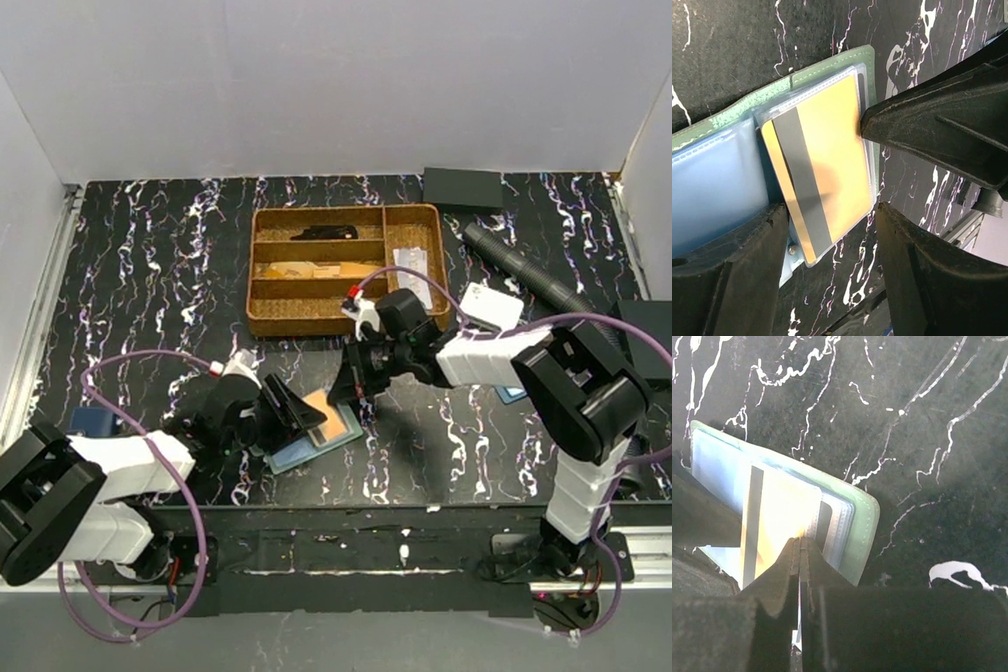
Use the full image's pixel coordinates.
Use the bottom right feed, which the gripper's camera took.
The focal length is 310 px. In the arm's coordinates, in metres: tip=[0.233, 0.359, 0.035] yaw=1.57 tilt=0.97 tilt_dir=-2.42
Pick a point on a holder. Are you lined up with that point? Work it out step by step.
Holder: at (862, 536)
Where the gripper would land, going straight down: (820, 530)
Error right in the picture ≈ 0.030 m
Error up in the picture ≈ 0.004 m
Picture right, in the arm's axes = (cos(yaw), sin(yaw)) = (cos(1.57), sin(1.57)) = (0.001, 1.000)
Picture up, in the arm's axes = (-sin(yaw), cos(yaw)) = (-1.000, 0.001)
Move = error right × picture right + error up × picture up = 0.030 × (0.001, 1.000) + 0.004 × (-1.000, 0.001) = (-0.004, 0.030) m
Target = tip + move = (0.233, 0.359) + (-0.004, 0.030) = (0.229, 0.389) m
Distance to move = √((-0.004)² + 0.030²) = 0.030 m
Lined up (within 0.02 m)? 0.030 ≥ 0.02, so no
